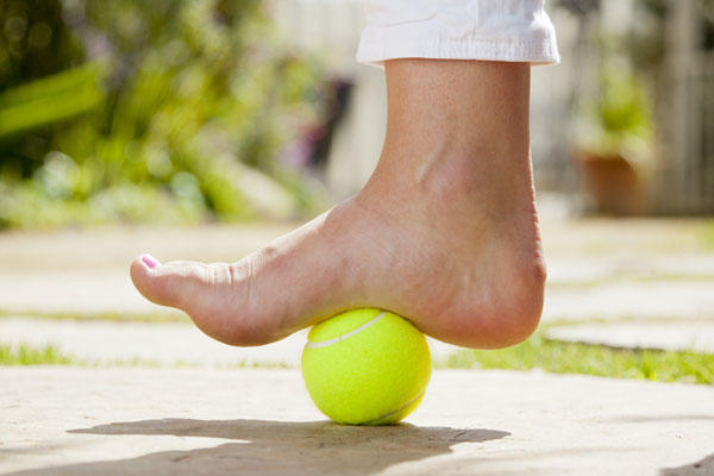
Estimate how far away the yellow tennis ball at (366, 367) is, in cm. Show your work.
Opposite edges: (300, 367), (432, 367)
True size ≈ 6.8 cm
Size in the image = 432 − 300 = 132 px
Focal length ≈ 2570 px
Distance = focal length × true size / size in the image = 2570 × 6.8 / 132 = 132.4 cm
